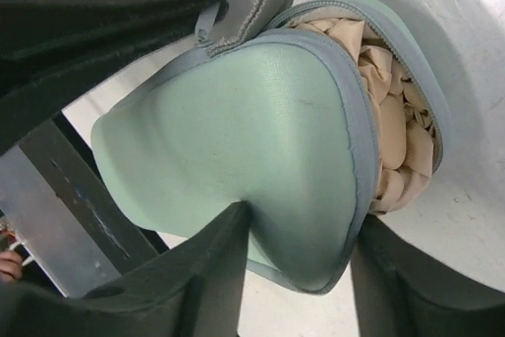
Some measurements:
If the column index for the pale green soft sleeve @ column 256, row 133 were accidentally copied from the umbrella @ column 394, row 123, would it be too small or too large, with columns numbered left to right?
Too large.
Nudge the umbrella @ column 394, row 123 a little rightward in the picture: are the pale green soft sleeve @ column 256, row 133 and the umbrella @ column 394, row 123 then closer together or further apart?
Further apart.
